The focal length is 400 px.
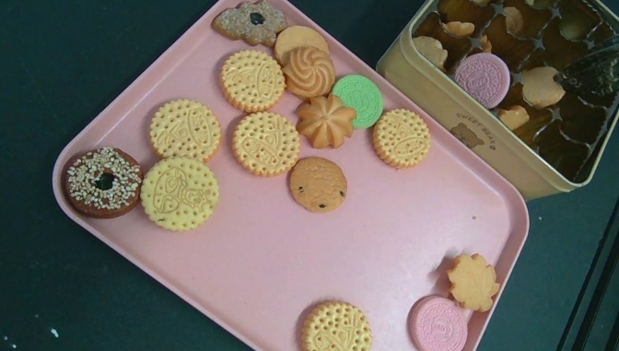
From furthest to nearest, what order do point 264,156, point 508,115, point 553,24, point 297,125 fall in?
point 553,24 → point 508,115 → point 297,125 → point 264,156

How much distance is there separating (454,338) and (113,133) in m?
0.281

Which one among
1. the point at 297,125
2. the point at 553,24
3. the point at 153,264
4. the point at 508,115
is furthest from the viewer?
the point at 553,24

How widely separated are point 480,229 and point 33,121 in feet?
1.099

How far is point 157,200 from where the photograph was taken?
0.251 m

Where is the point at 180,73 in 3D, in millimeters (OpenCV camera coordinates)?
(-93, -73, 291)

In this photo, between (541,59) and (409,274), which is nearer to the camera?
(409,274)

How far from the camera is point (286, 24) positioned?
0.317m

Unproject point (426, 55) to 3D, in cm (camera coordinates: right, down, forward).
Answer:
(9.0, -9.2, 31.0)

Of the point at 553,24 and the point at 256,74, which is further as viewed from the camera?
the point at 553,24

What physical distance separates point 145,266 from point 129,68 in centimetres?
13.9

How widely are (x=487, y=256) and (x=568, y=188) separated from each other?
0.265ft

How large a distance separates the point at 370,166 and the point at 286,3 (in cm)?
14.3

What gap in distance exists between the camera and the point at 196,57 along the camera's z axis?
29.7 cm

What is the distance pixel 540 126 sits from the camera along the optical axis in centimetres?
32.8

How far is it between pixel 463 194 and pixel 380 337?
0.443 feet

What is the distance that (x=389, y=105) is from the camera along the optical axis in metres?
0.330

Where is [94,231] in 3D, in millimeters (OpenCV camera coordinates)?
(-129, 34, 240)

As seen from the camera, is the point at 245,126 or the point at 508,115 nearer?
the point at 245,126

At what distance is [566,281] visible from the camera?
339 millimetres

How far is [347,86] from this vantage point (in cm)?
31.6

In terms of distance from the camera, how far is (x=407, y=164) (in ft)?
1.024

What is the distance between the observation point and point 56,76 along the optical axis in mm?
271
